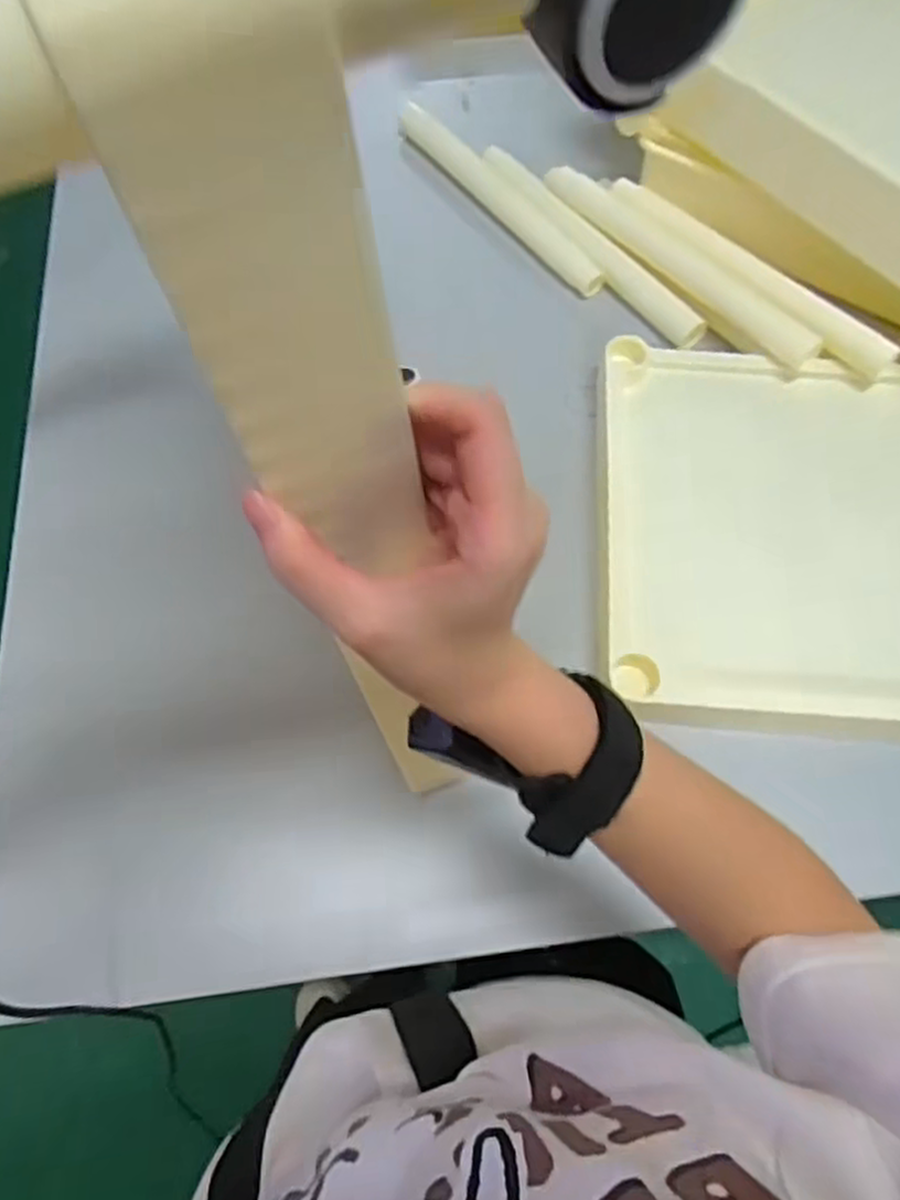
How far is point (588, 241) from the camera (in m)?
0.741
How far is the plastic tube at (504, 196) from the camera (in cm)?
78.1
